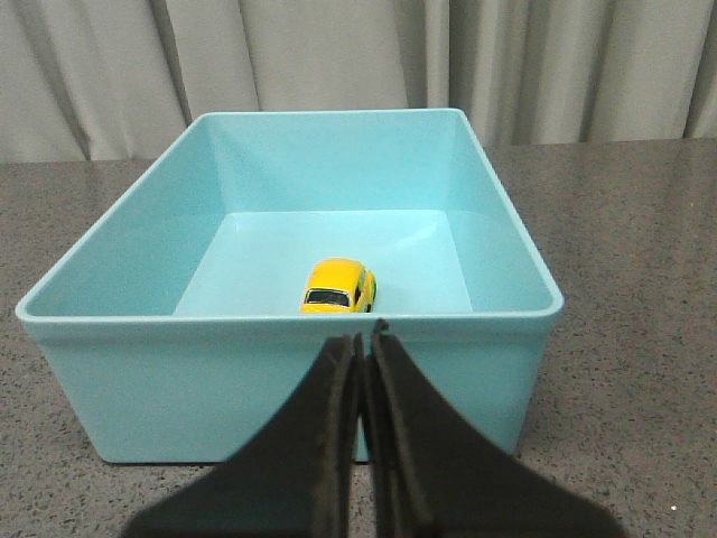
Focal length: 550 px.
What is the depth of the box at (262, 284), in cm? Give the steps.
True span ~ 23.8 cm
Edges: (27, 293), (550, 275)
Span in pixels = sqrt((550 - 27)**2 + (293 - 275)**2) = 523 px
Depth = focal length * true span / span in pixels = 550 * 23.8 / 523 = 25.0 cm
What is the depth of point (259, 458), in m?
0.070
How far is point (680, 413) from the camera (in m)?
0.313
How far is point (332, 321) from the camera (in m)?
0.231
